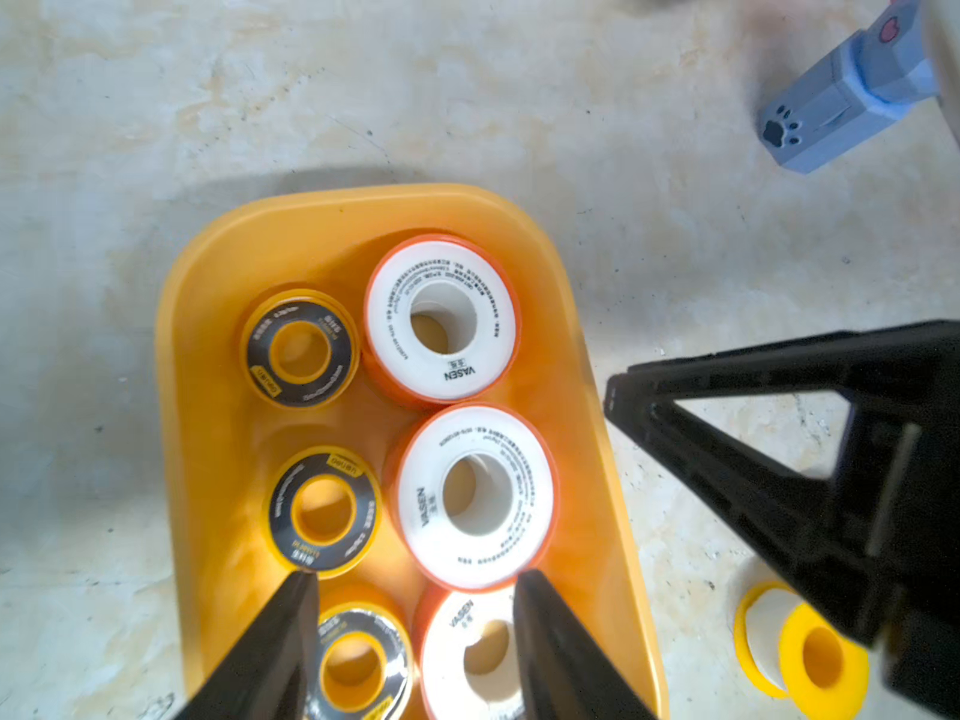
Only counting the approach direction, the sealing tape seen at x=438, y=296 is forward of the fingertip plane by 5 inches.
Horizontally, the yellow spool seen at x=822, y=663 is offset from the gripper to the right.
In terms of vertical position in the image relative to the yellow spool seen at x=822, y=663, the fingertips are further up.
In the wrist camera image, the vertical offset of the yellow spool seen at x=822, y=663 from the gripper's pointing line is 6 inches down.
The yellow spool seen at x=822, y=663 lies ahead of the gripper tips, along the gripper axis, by 2 inches.
